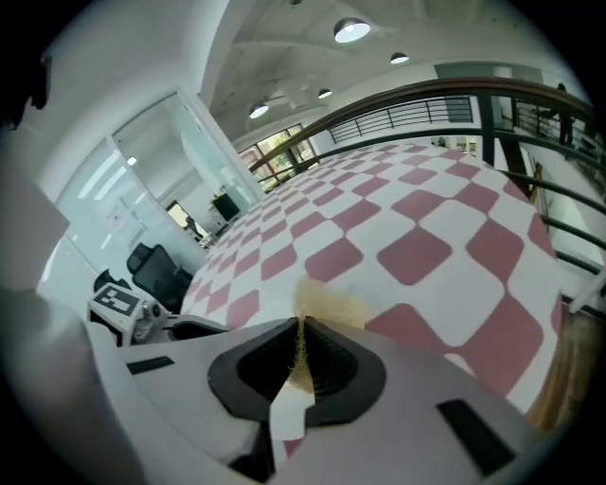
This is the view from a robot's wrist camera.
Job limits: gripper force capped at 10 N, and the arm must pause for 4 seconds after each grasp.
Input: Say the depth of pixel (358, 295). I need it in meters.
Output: 0.152
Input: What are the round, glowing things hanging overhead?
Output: Ceiling lamps
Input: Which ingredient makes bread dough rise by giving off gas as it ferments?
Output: Yeast
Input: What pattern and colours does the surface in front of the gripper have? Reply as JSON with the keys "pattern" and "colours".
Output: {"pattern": "checkered", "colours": ["red", "white"]}
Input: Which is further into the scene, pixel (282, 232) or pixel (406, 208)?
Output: pixel (282, 232)
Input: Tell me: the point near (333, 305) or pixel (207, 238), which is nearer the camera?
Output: point near (333, 305)
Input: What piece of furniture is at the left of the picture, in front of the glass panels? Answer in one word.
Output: Chair
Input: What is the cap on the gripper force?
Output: The gripper force is capped at 10 N.
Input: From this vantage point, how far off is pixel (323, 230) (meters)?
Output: 0.270
